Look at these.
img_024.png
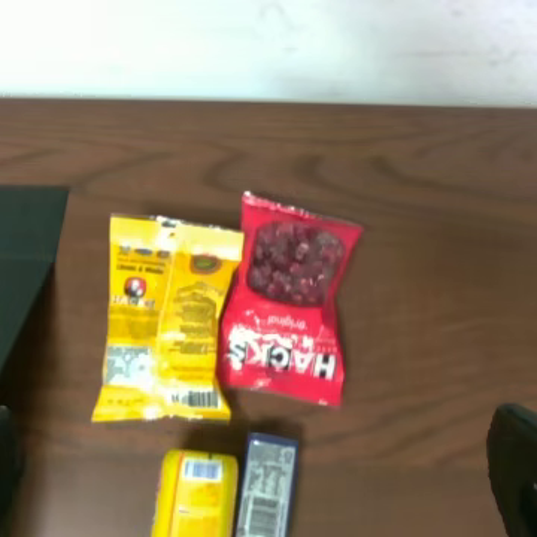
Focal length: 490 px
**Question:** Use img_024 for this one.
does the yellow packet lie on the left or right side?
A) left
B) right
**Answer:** A

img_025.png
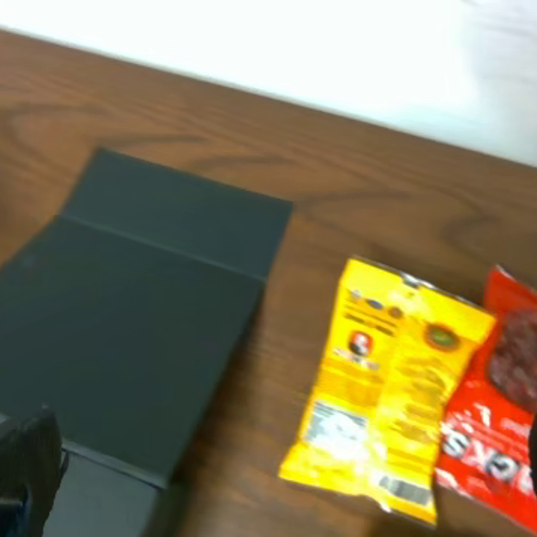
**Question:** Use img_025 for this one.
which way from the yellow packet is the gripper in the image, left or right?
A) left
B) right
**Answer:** A

